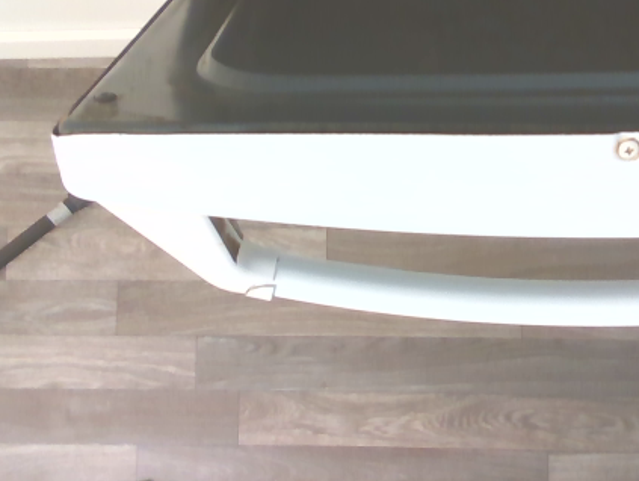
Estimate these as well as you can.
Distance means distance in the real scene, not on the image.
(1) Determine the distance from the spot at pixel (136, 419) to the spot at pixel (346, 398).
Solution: around 0.249 metres
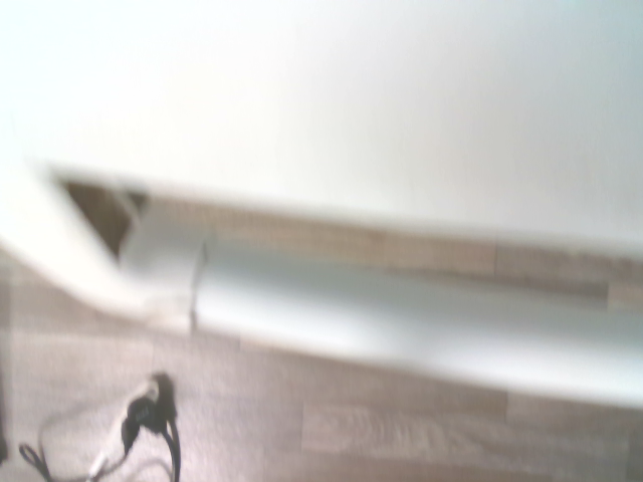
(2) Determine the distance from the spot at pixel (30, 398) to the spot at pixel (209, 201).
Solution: around 0.373 metres
